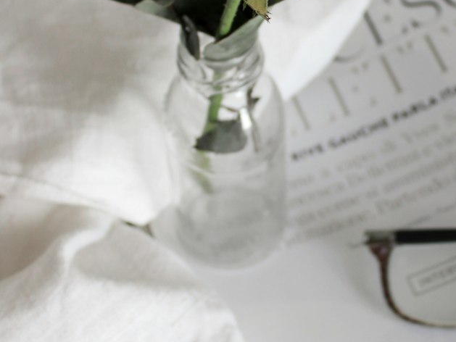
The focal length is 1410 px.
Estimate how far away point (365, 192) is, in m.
0.592
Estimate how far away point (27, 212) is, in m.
0.522
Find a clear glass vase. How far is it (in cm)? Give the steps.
Pixel: (225, 159)
Endpoints: (221, 59), (232, 268)
Span in pixels = √((232 - 221)² + (268 - 59)²) = 209 px
True span ≈ 8.0 cm
Depth = focal length · true span / span in pixels = 1410 · 8.0 / 209 = 54.0 cm
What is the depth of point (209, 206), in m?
0.570
